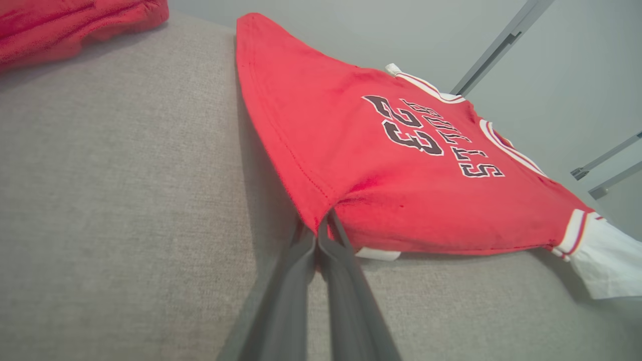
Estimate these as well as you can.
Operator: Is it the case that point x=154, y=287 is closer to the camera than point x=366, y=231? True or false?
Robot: true
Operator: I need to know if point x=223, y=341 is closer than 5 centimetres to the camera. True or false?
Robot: false
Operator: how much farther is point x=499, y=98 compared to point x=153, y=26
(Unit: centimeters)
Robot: 57.2
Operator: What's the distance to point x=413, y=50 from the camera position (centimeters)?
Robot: 62.8
